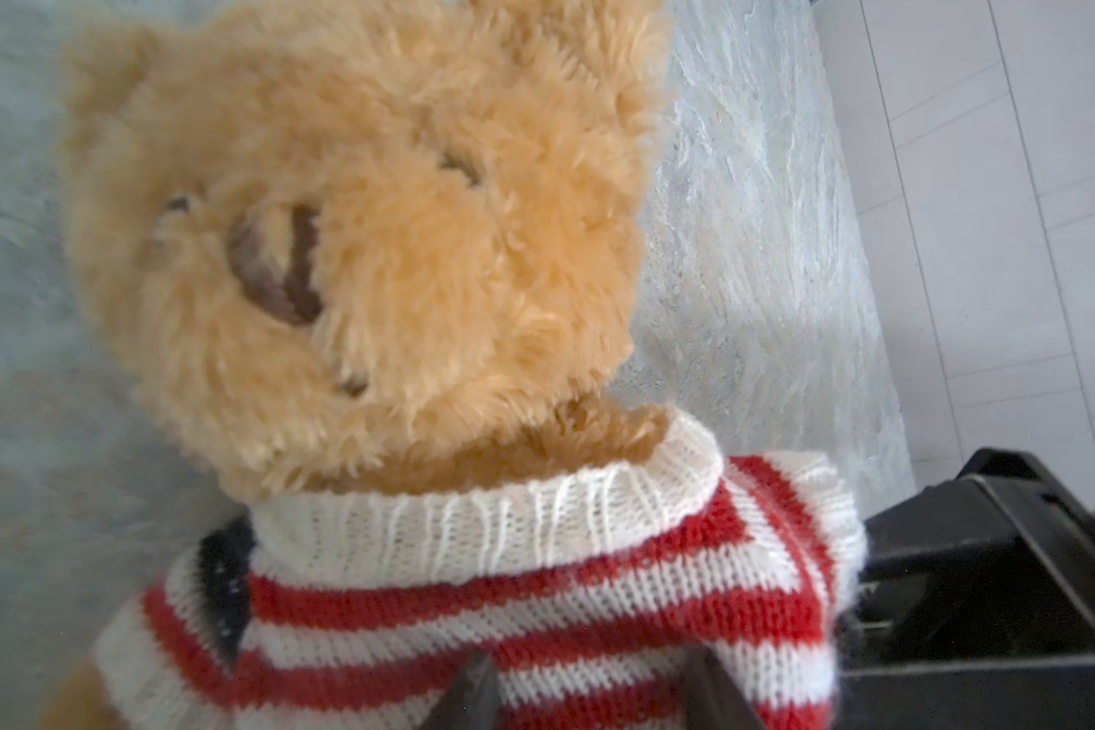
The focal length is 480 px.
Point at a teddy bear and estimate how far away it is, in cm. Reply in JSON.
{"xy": [361, 166], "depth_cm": 8.6}
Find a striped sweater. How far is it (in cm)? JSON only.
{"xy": [278, 666], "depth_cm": 9.2}
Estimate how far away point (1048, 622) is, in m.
0.110
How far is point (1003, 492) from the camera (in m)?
0.128
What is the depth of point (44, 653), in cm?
11.2
